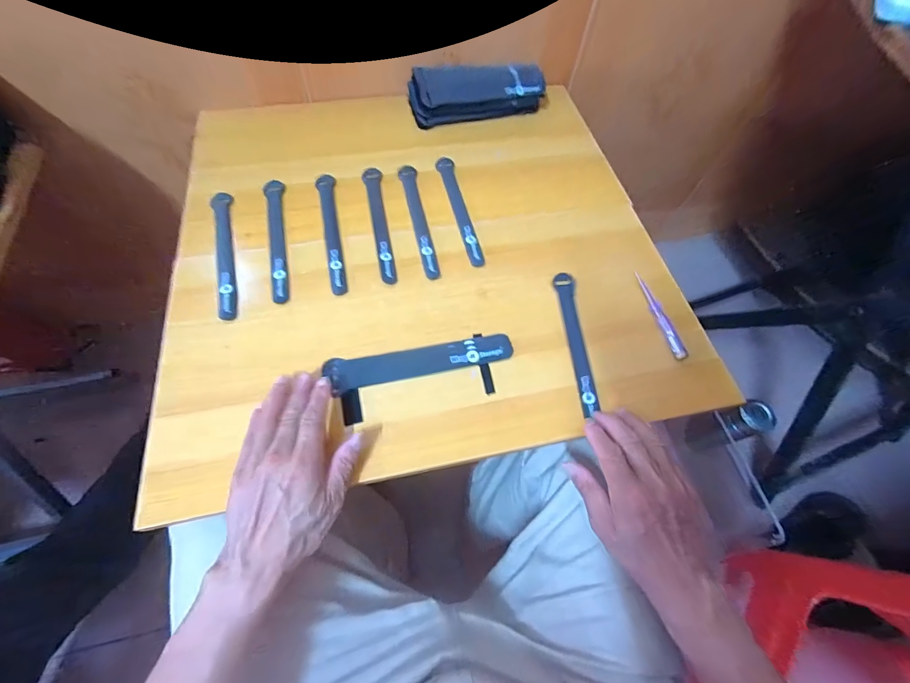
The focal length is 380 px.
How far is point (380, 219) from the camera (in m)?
0.495
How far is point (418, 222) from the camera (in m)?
0.502
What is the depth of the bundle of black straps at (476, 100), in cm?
60.2
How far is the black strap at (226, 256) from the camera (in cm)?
46.2
